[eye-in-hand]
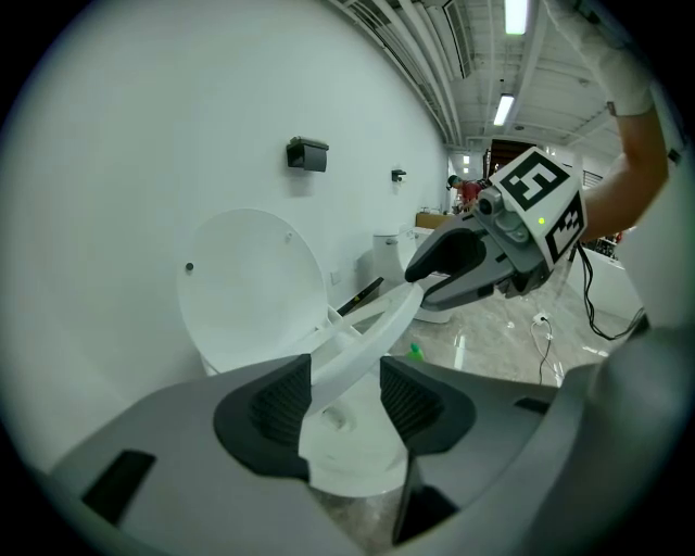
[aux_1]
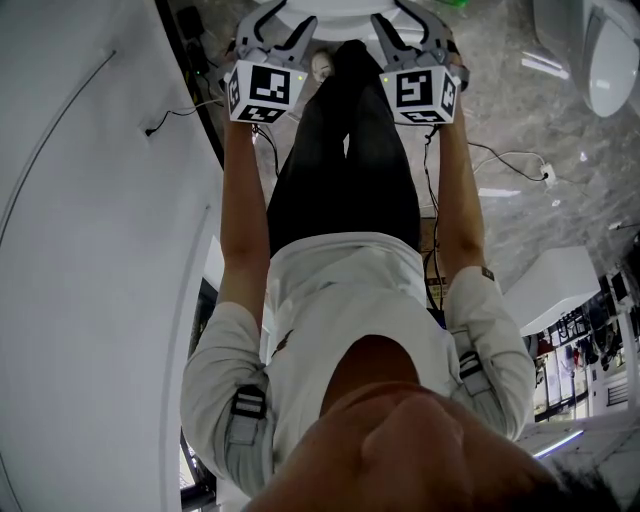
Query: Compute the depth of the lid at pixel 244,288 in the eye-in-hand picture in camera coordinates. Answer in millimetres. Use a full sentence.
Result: The camera is 359 mm from the lid at pixel 244,288 in the eye-in-hand picture.
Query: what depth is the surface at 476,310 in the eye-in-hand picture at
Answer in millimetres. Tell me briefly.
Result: I'd estimate 1161 mm.
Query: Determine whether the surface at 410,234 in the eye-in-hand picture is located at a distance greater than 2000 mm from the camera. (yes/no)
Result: no
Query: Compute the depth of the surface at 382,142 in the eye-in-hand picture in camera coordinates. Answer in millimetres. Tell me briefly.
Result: I'd estimate 1175 mm.
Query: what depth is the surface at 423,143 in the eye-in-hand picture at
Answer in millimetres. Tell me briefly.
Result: 2026 mm or so.
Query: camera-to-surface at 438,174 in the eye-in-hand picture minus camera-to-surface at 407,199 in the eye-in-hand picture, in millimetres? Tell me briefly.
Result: My estimate is 1197 mm.
